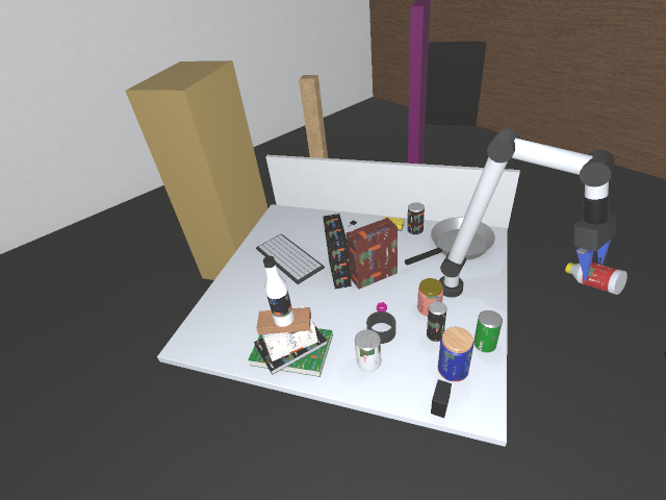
<question>How much distance separates the camera from the can @ column 436, row 321? Measure in m.</question>
<answer>1.22</answer>
<question>Depth estimate for the pan @ column 446, row 238, please. Measure in m.</question>
<answer>1.66</answer>
<question>What is the depth value of the bottle @ column 277, row 294? Measure in m.</question>
<answer>1.11</answer>
<question>Depth to the point at column 647, row 358, please. Measure in m.</question>
<answer>2.09</answer>
<question>Need to know the nearer one: the point at column 491, row 389 or the point at column 212, row 227.</question>
<answer>point at column 491, row 389</answer>
